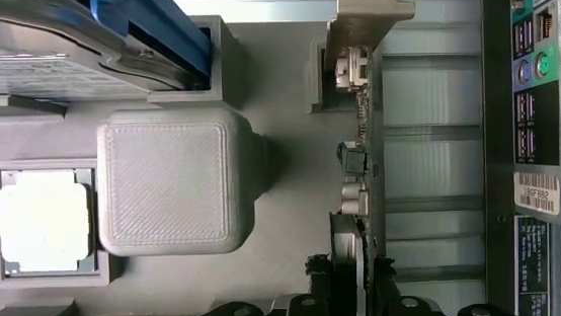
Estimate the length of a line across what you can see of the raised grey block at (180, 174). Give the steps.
Actual size: about 2.8 cm
Edges: (177, 108), (184, 254)
Size in pixels = sqrt((184 - 177)^2 + (254 - 108)^2) = 146 px
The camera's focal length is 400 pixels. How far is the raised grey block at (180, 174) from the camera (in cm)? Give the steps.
Distance from the camera = focal length * actual size / size in pixels = 400 * 2.8 / 146 = 7.7 cm
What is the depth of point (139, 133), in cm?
7.5
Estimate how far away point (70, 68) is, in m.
0.125
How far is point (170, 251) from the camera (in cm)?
7.7
